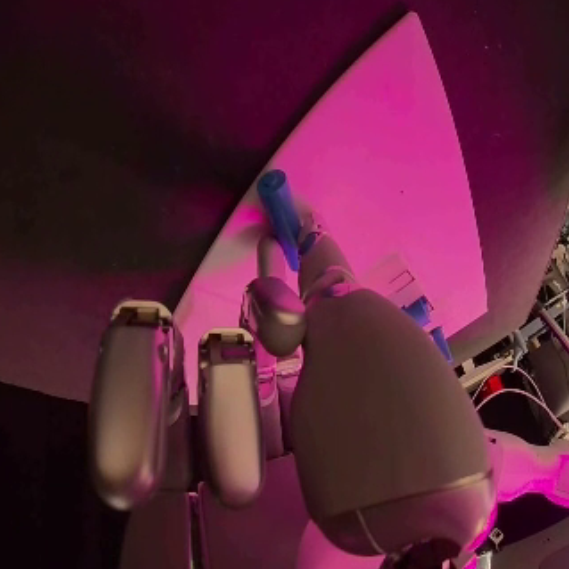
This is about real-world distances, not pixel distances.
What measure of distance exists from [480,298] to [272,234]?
0.30 m

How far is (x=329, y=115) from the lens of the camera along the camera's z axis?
9.5 centimetres

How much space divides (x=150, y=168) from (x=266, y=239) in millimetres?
66

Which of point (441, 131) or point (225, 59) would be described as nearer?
point (225, 59)

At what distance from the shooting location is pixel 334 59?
0.08 metres

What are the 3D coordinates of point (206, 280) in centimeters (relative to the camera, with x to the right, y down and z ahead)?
(-5.1, -0.2, 15.3)

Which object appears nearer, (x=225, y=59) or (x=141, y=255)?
(x=225, y=59)

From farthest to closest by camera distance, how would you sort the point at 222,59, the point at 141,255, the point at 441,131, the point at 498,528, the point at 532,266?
the point at 498,528
the point at 532,266
the point at 141,255
the point at 441,131
the point at 222,59

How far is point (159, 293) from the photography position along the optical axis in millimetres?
156

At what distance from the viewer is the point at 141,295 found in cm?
15.4

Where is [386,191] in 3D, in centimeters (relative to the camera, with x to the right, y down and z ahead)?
(5.6, -4.3, 12.6)

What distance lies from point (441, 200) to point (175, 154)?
156 millimetres

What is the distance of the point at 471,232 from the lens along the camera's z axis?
0.16 meters

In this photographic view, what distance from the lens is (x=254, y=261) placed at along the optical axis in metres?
0.15

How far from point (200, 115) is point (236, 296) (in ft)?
0.33

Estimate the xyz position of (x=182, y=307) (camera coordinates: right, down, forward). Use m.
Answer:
(-0.073, 0.012, 0.167)

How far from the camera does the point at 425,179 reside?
0.400 ft

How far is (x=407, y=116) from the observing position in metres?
0.10

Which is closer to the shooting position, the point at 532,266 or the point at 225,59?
the point at 225,59

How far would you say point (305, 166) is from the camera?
0.11 meters

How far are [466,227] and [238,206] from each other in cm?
17.1

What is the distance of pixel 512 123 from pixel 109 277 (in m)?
0.27

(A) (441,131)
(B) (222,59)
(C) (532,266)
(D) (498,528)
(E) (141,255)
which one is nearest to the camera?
(B) (222,59)
